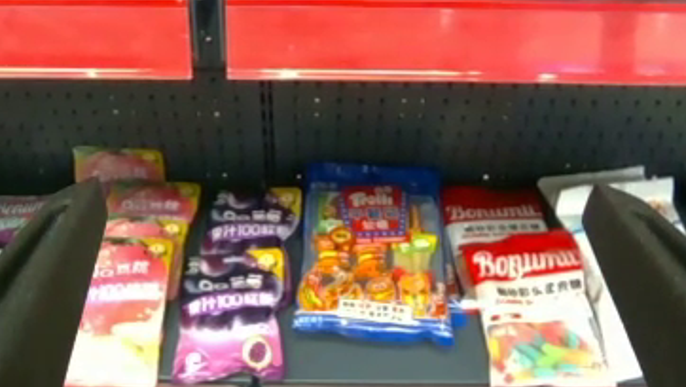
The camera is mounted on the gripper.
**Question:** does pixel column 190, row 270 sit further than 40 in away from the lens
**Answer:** No.

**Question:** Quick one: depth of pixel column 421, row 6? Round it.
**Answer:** It's about 30 cm away.

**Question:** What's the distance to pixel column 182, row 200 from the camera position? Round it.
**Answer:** The camera is 70 cm from pixel column 182, row 200.

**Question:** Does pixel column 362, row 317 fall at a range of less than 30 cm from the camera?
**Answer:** No.

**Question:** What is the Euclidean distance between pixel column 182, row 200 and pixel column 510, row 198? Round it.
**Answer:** Somewhere around 38 cm.

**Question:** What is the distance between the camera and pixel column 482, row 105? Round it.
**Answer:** It's 72 cm away.

